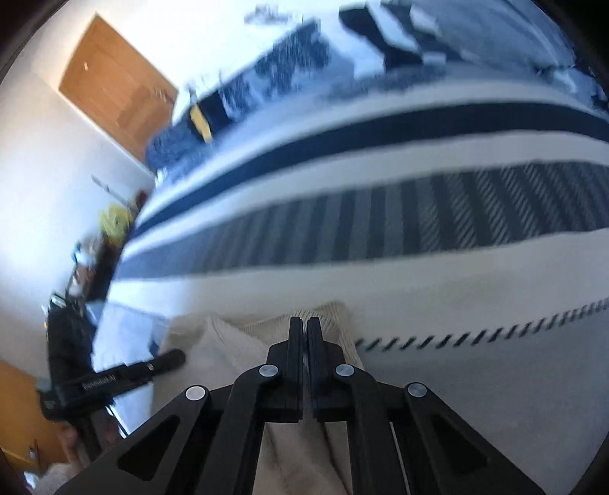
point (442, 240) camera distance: 17.4 centimetres
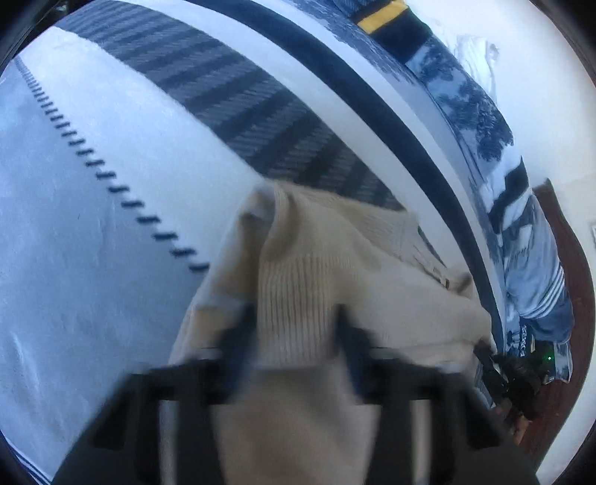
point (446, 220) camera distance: 27.6 centimetres
